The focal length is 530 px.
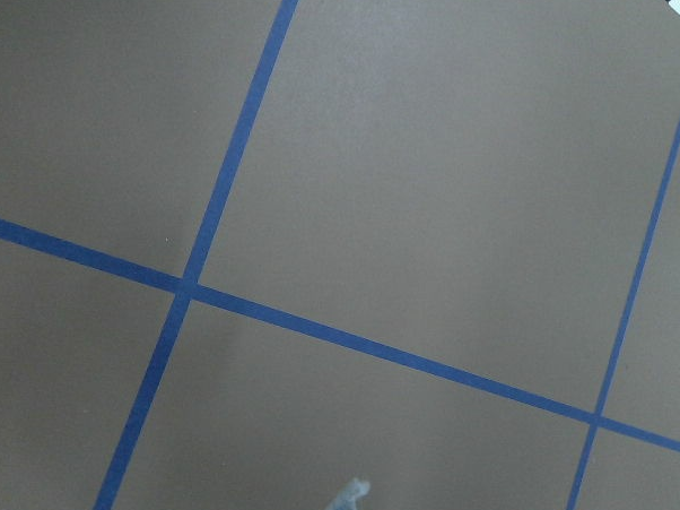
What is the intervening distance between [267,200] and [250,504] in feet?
0.67

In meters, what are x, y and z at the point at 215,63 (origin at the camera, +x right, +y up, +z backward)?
(-0.078, 0.119, -0.327)

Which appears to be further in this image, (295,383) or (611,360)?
(611,360)

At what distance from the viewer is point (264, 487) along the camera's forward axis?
0.35 m

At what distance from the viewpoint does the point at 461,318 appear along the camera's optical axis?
1.369 feet

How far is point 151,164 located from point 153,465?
18.4 centimetres

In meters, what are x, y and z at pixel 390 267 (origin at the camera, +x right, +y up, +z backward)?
(0.037, -0.009, -0.387)

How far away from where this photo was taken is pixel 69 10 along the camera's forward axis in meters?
0.29

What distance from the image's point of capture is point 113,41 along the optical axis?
0.30m

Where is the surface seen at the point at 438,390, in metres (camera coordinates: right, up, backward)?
(0.077, -0.106, -0.411)

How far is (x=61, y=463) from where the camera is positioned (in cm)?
30.0

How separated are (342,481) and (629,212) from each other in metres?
0.36

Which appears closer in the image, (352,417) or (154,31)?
(154,31)

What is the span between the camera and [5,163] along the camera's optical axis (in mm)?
282

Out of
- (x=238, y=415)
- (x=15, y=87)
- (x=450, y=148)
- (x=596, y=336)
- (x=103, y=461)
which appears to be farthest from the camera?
(x=596, y=336)

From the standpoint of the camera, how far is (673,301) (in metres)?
0.53

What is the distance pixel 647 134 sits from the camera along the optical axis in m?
0.50

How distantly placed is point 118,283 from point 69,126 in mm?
93

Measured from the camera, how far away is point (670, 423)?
538 mm

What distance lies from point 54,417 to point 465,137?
13.35 inches

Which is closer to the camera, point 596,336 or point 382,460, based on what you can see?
point 382,460

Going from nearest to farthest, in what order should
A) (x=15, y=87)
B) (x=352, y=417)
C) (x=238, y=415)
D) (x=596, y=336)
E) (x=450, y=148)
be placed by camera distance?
(x=15, y=87)
(x=238, y=415)
(x=352, y=417)
(x=450, y=148)
(x=596, y=336)

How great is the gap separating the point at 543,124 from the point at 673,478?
0.40 meters
